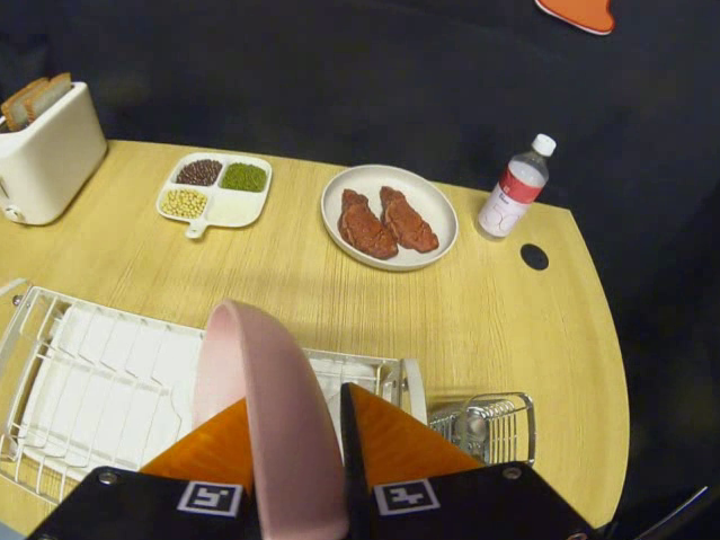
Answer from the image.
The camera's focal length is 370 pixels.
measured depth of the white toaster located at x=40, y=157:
0.308 metres
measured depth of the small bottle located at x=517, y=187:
0.436 metres
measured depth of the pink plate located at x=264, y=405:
0.100 metres
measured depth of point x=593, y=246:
0.743 metres
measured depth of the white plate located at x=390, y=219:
0.491 metres
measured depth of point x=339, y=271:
0.441 metres
